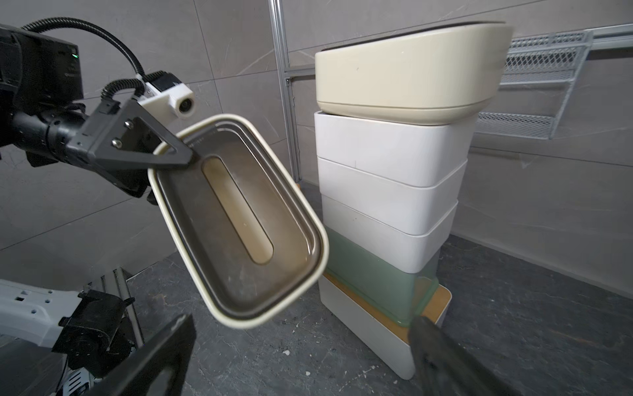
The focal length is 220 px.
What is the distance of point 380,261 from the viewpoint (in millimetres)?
319

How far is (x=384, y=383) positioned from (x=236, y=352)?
0.269 meters

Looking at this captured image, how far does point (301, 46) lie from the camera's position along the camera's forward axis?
0.788 meters

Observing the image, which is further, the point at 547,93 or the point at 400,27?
the point at 400,27

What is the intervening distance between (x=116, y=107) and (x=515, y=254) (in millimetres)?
816

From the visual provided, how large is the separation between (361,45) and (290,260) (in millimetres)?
210

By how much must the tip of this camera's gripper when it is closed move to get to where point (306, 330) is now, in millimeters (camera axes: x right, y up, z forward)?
(2, -196, 348)

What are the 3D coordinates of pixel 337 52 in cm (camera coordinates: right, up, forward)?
(3.7, 15.3, 25.0)

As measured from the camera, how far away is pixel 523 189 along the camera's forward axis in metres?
0.499

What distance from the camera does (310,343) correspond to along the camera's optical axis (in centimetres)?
42.2

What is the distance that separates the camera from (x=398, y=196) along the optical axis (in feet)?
0.841

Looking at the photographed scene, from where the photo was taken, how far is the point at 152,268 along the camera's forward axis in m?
0.640

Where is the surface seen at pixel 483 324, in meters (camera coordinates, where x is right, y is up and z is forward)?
(0.337, -0.221, 0.418)

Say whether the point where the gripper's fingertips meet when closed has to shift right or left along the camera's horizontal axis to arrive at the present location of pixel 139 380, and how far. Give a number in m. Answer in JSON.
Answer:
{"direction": "left", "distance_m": 0.046}

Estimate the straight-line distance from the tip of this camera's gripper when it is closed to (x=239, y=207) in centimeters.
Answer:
15.1

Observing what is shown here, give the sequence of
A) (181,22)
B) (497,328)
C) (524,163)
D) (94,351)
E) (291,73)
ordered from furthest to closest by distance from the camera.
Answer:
(291,73) > (181,22) > (524,163) > (497,328) > (94,351)

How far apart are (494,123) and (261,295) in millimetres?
581

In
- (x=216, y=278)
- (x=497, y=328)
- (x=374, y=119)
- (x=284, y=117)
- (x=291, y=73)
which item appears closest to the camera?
(x=216, y=278)

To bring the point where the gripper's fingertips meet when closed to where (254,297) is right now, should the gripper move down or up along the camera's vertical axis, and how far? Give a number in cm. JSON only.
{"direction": "down", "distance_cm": 2.6}

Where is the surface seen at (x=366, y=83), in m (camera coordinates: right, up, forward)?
(0.064, 0.112, 0.232)

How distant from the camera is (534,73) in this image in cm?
41.2

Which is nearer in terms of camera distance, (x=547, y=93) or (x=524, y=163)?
(x=547, y=93)

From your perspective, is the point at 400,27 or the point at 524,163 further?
the point at 400,27

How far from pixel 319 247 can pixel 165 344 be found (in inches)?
5.57

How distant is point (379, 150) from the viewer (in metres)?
0.254

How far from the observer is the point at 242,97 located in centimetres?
79.8

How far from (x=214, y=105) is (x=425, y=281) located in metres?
0.748
